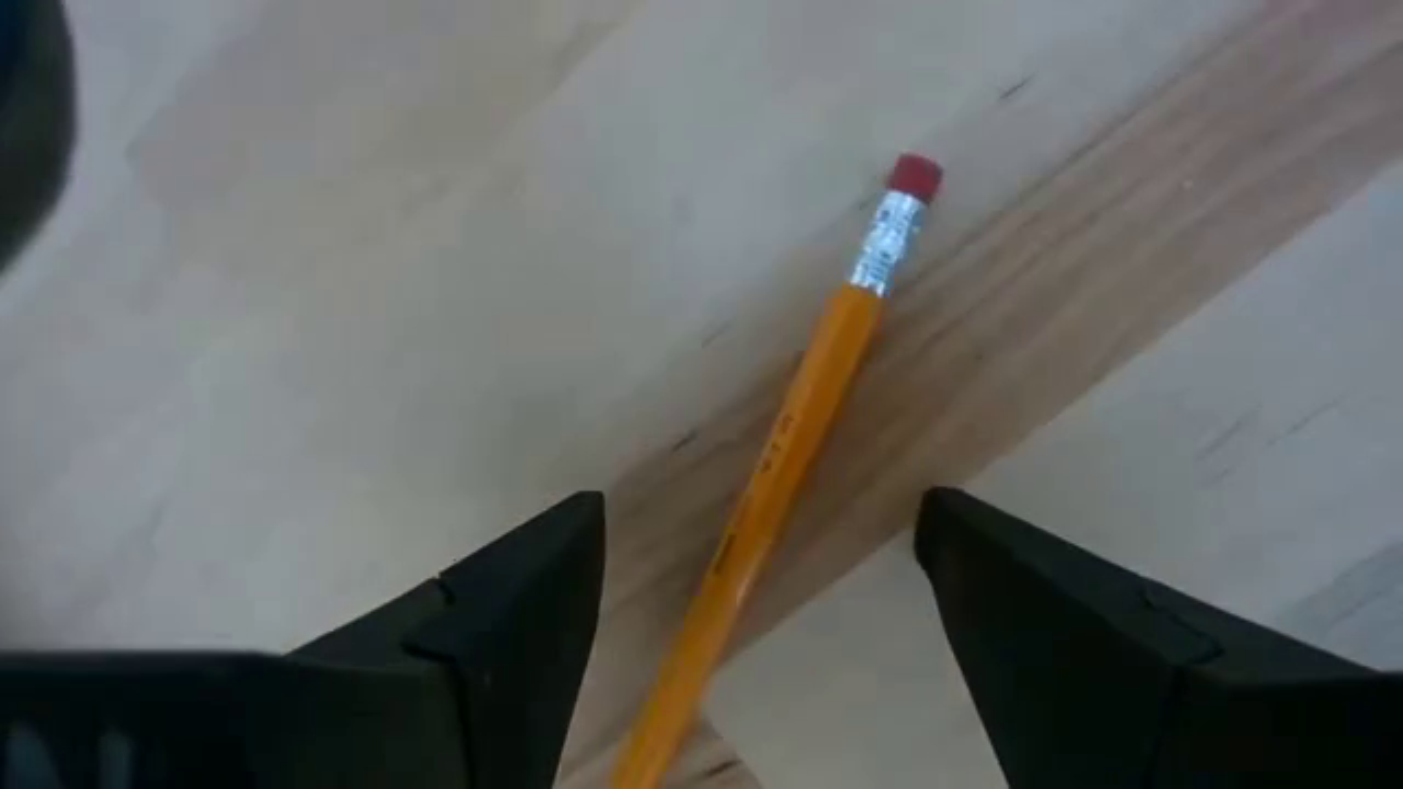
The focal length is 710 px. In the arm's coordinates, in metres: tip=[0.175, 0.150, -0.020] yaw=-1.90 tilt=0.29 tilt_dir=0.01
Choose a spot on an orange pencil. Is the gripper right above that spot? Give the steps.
Orange pencil: at (799, 430)
Going straight down, the gripper lands at: (772, 525)
Gap right in the picture ≈ 0.003 m
Gap up in the picture ≈ 0.015 m
Picture right, in the arm's axes = (cos(yaw), sin(yaw)) = (cos(-1.90), sin(-1.90)) = (-0.323, -0.946)
Picture up, in the arm's axes = (-sin(yaw), cos(yaw)) = (0.946, -0.323)
Move = gap right × picture right + gap up × picture up = 0.003 × (-0.323, -0.946) + 0.015 × (0.946, -0.323) = (0.013, -0.008) m
Target = tip + move = (0.175, 0.150) + (0.013, -0.008) = (0.188, 0.142) m
Length of the move = √(0.013² + (-0.008)²) = 0.015 m
Lined up (within 0.02 m)? 0.015 < 0.02, so yes
